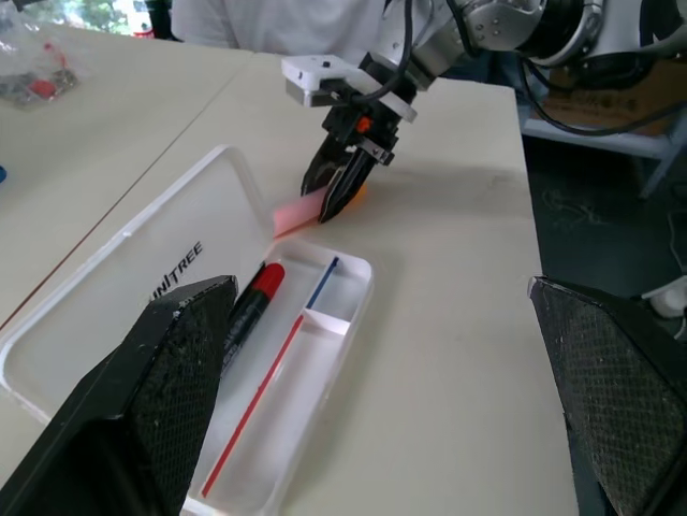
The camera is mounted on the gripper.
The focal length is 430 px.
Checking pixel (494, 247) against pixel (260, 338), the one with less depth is pixel (260, 338).
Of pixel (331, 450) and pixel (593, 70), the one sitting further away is pixel (593, 70).
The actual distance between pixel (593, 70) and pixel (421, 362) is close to twenty-seven centimetres.
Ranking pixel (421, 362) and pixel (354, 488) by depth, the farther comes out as pixel (421, 362).
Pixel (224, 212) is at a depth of twenty-nine centimetres.
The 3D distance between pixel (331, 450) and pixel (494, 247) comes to twenty-three centimetres.
